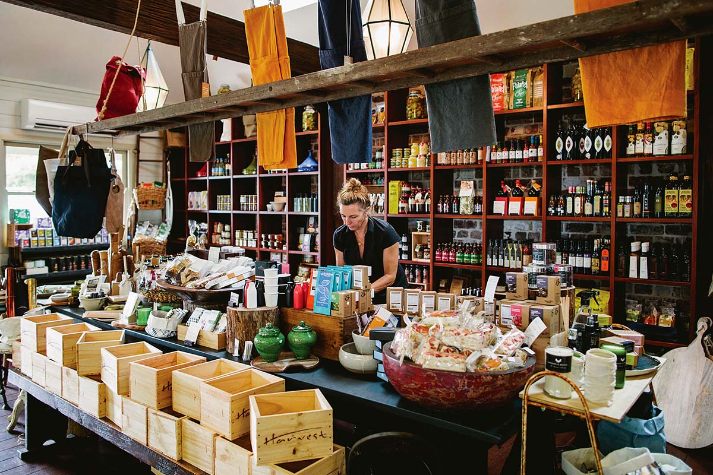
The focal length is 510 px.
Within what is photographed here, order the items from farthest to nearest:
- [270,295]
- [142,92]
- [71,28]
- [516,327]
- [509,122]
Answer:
1. [71,28]
2. [509,122]
3. [142,92]
4. [270,295]
5. [516,327]

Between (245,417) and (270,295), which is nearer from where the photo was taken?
(245,417)

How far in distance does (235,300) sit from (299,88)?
1.16 m

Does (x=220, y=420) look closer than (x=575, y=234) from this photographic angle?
Yes

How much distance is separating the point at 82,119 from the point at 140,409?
5406mm

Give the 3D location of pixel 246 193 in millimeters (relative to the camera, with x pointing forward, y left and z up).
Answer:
(7008, 1505, 608)

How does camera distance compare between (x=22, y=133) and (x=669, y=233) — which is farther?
(x=22, y=133)

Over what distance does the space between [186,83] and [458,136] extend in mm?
1916

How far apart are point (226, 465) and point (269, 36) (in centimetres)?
220

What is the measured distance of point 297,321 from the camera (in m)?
2.68

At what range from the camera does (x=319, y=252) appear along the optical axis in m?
5.86

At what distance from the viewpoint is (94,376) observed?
2.85 meters

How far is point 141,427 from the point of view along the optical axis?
2400 millimetres

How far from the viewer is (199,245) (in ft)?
23.2

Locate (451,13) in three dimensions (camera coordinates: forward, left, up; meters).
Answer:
(2.14, -0.40, 0.94)

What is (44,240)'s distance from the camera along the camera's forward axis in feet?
20.8

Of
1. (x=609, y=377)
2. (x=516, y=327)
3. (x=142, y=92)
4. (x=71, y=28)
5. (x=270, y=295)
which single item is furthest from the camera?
(x=71, y=28)

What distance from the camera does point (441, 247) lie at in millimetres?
4988

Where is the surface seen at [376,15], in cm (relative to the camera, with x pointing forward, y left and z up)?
(253, -10, 110)

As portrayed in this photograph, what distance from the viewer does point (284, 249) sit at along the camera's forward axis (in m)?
6.31

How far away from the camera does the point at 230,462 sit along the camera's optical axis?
2012 millimetres

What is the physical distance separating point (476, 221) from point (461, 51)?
3280mm

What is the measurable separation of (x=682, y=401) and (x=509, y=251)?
170cm
